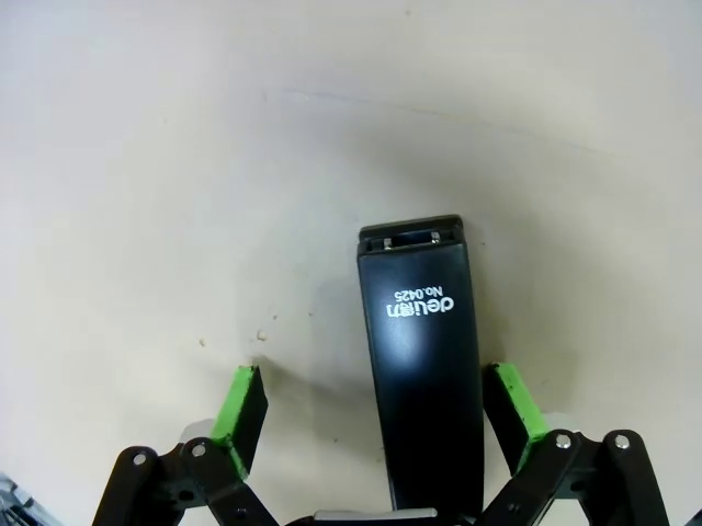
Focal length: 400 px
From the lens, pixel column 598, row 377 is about 13.5 centimetres away.
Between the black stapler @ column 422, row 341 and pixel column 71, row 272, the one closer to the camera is the black stapler @ column 422, row 341.
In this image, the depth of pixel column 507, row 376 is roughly 12.3 centimetres.
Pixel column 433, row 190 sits 12.4 centimetres from the camera.
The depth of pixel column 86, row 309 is 15.6 centimetres.
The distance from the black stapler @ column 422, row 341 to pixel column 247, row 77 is 10.0 centimetres.
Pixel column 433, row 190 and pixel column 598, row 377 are 10.1 centimetres apart.
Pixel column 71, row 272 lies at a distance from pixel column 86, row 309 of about 1.8 centimetres.
